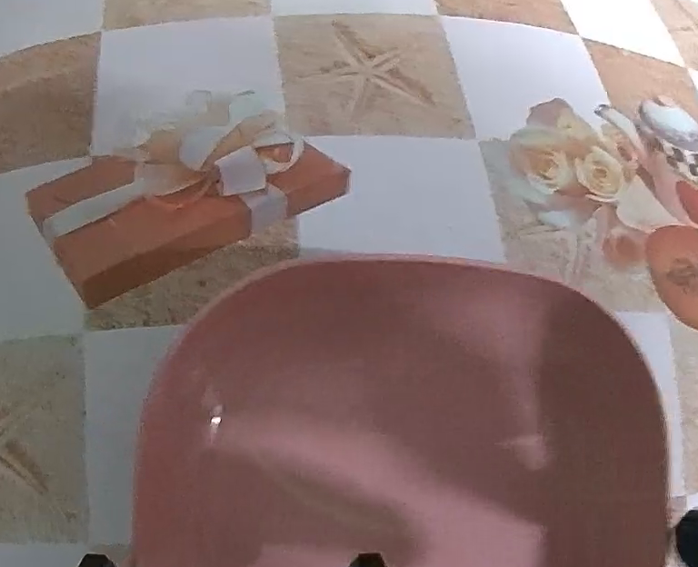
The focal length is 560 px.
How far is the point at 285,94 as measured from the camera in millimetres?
184

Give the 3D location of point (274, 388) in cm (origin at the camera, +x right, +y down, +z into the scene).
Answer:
(-2.0, 2.8, 14.6)

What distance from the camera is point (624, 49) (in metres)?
0.218

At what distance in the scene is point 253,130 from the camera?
0.178 metres

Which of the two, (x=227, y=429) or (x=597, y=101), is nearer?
(x=227, y=429)

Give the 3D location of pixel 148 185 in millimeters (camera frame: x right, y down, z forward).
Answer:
(-61, -33, 168)

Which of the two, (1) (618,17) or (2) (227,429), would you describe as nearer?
(2) (227,429)

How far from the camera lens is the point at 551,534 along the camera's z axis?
0.140m

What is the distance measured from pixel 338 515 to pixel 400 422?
0.097 ft

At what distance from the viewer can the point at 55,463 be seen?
0.137m

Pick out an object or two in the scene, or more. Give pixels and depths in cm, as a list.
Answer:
- tablecloth (426, 190): 17.7 cm

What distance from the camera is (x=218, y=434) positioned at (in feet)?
0.464

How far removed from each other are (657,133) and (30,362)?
24.7cm

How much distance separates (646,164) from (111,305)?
200mm

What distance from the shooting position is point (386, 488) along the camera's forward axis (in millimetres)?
140

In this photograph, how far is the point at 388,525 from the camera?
13.8 centimetres

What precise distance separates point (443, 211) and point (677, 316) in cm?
9.2
